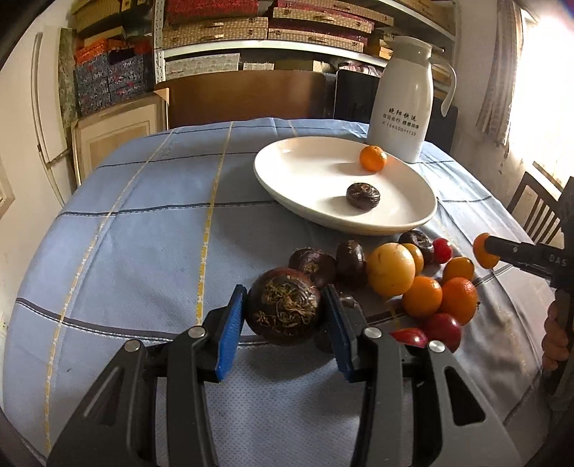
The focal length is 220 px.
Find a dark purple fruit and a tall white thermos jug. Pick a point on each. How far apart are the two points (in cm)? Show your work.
Dark purple fruit: at (283, 311), depth ≈ 9.8 cm
Tall white thermos jug: at (403, 101), depth ≈ 34.3 cm
Offset in the image plane ≈ 39.9 cm
Depth offset = 34.3 − 9.8 = 24.5 cm
Distance = √(offset in the image plane² + depth offset²) = √(39.9² + 24.5²) = 46.8 cm
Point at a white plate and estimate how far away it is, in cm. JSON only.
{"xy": [307, 172], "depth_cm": 31.9}
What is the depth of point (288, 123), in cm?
54.3
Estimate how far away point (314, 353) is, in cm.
14.0
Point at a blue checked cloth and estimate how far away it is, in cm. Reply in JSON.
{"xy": [114, 271], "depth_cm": 17.3}
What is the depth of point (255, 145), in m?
0.413
